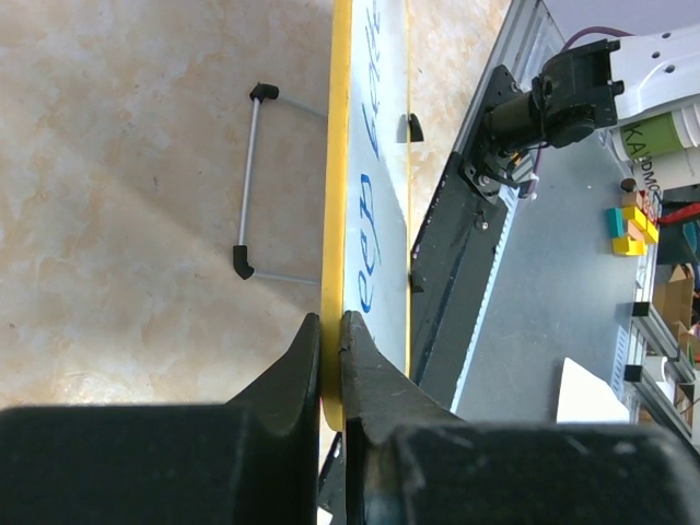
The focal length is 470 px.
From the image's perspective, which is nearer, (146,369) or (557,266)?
(146,369)

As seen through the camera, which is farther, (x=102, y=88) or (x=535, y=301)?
(x=535, y=301)

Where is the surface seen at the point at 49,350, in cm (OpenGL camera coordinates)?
(-16.9, -5.0, -25.9)

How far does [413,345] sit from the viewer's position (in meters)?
0.461

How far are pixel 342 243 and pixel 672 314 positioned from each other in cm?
105.6

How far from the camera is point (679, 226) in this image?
994 mm

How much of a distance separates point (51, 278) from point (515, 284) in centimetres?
50.3

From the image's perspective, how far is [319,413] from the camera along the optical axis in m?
0.074

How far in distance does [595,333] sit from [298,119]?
0.582 m

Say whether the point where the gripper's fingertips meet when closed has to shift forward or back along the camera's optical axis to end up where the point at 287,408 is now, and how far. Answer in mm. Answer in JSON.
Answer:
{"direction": "back", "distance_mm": 73}

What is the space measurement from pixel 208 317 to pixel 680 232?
103.5cm

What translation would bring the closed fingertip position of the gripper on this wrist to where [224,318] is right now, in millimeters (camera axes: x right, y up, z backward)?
(-83, -20, -183)

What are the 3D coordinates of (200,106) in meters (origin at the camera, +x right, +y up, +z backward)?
(-0.109, 0.113, -0.339)

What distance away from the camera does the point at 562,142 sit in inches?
20.37

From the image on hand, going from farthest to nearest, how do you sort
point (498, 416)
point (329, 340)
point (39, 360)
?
1. point (498, 416)
2. point (39, 360)
3. point (329, 340)

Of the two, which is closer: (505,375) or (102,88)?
(102,88)

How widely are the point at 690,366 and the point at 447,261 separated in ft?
2.318

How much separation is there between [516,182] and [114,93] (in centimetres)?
48.7

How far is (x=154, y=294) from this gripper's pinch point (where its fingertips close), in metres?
0.194

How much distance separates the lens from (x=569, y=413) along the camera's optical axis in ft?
2.065

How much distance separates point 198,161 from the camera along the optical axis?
13.09 inches

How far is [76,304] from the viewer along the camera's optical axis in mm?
270

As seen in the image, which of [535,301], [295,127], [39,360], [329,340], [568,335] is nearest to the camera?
[329,340]

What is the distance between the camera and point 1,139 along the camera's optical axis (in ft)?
0.838

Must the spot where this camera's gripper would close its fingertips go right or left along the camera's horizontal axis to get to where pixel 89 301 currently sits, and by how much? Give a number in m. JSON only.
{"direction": "left", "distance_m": 0.150}

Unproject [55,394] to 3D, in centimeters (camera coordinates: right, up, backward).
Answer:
(-16.6, -7.4, -25.8)

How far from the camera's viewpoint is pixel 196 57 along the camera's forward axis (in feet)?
1.119
